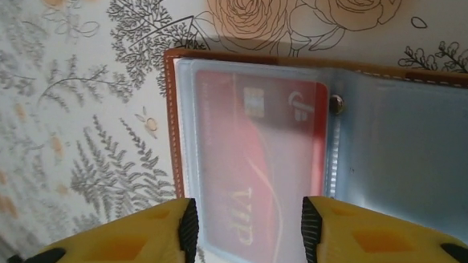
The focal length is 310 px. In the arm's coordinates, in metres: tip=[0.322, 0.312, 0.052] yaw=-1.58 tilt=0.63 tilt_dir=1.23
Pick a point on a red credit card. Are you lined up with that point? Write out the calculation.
Red credit card: pixel (262, 124)
Spot straight below the gripper: (291, 173)
Error right in the picture ≈ -0.012 m
Error up in the picture ≈ 0.017 m
Picture right, in the arm's axes = (cos(yaw), sin(yaw)) = (cos(-1.58), sin(-1.58)) = (-0.009, -1.000)
Picture up, in the arm's axes = (-sin(yaw), cos(yaw)) = (1.000, -0.009)
Move = error right × picture right + error up × picture up = -0.012 × (-0.009, -1.000) + 0.017 × (1.000, -0.009) = (0.017, 0.012) m
Target = tip + move = (0.322, 0.312) + (0.017, 0.012) = (0.339, 0.324) m
Length of the move = √(0.017² + 0.012²) = 0.021 m
Lined up (within 0.02 m)? 0.021 ≥ 0.02, so no
